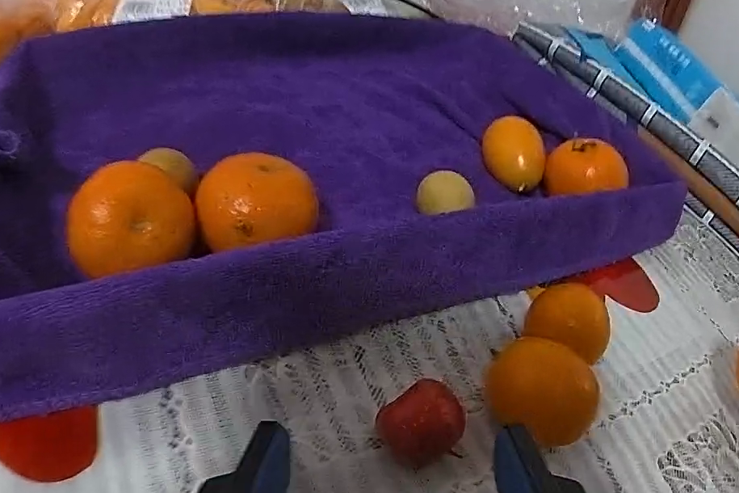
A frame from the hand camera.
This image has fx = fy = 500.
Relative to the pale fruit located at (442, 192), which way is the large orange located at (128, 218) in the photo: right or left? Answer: Left.
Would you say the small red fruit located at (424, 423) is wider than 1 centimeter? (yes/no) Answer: Yes.
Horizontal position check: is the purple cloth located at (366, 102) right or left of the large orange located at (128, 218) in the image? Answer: Right.
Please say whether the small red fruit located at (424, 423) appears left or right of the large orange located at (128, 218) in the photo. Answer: Right.
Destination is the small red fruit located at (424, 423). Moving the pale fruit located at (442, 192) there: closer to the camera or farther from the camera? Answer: Closer.
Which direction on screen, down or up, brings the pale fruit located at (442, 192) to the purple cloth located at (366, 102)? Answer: Up.
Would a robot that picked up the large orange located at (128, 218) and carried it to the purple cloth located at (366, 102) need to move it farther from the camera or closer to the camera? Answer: Farther.
